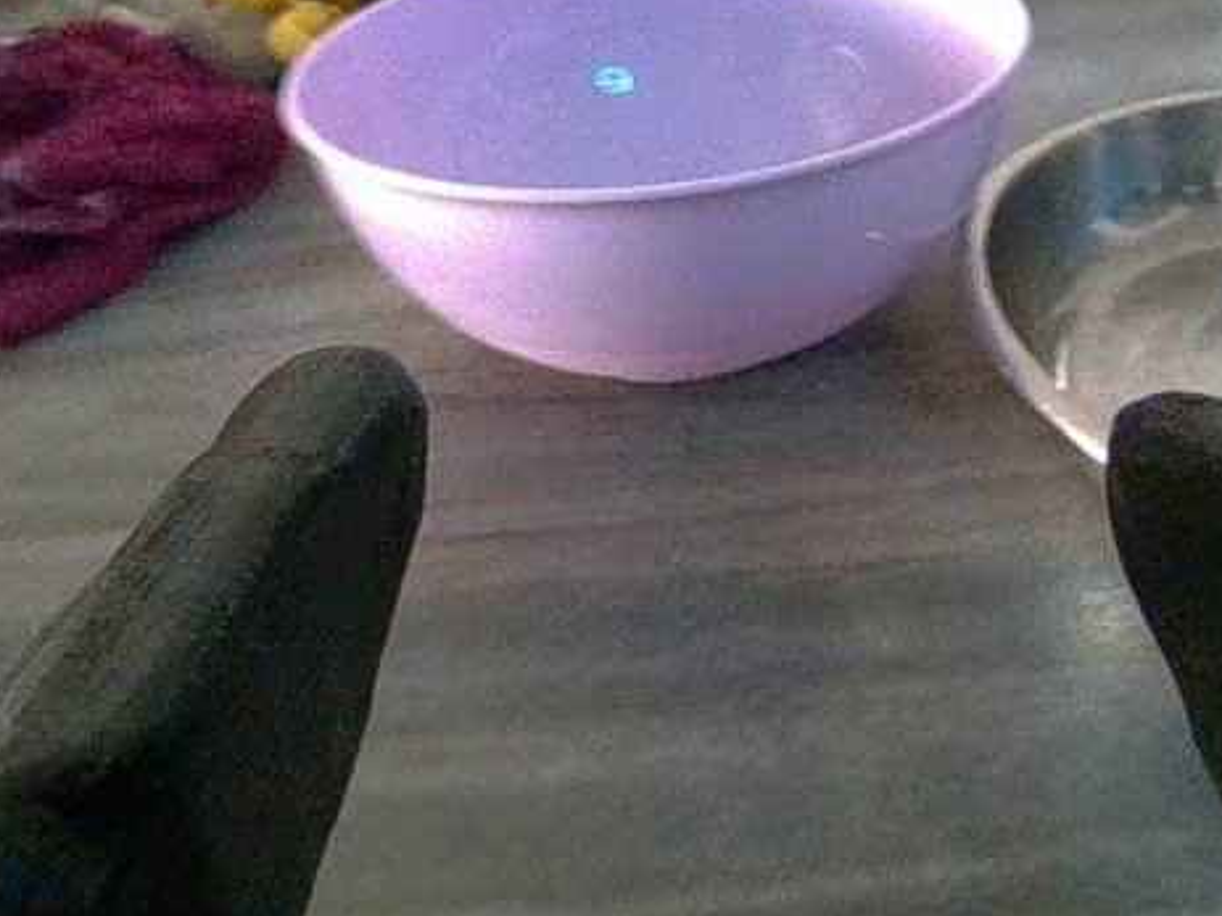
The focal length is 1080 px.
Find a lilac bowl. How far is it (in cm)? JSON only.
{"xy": [640, 154], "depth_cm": 25.2}
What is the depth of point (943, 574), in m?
0.18
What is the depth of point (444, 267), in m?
0.17
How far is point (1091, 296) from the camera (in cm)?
21.2
